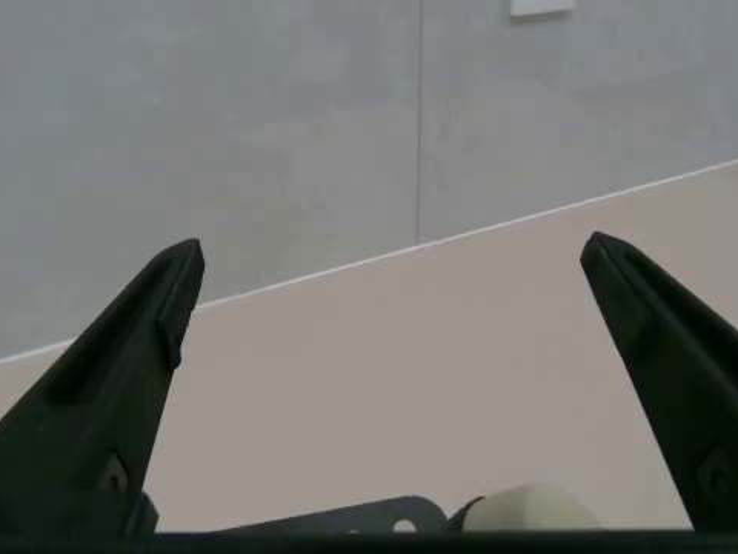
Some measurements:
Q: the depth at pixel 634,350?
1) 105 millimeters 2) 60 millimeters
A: 1
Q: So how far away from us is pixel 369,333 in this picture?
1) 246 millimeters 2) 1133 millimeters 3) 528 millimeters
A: 3
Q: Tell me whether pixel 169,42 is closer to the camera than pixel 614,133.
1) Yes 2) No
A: 1
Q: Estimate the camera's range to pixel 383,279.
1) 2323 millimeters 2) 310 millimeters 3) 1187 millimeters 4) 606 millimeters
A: 4
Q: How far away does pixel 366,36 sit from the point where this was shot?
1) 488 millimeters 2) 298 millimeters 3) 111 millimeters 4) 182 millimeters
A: 1
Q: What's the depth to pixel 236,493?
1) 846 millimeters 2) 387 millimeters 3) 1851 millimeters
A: 2
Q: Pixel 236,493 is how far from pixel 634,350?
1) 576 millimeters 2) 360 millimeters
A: 2
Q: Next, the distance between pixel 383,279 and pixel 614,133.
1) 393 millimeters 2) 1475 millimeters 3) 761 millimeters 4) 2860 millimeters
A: 1
